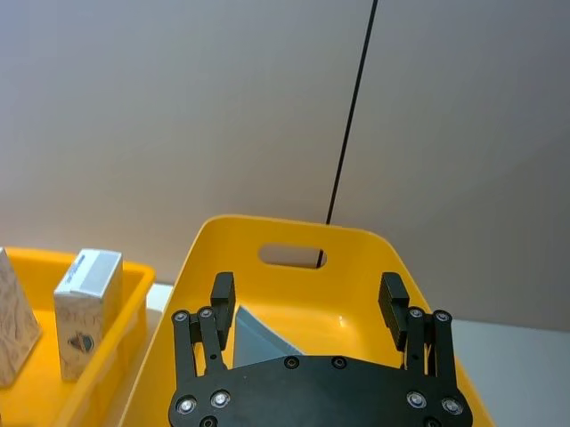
Please report the distance between the lens and the point at x=33, y=132. Roughly is fine.
363 millimetres
is the point at x=288, y=42 behind the point at x=16, y=241 depth-wise
no
Give the depth of the point at x=417, y=275 relative to the camera. Roughly is fine.
435 millimetres
How far does the point at x=113, y=40 lie from the point of view of this shot? Roughly is fine.
323 millimetres
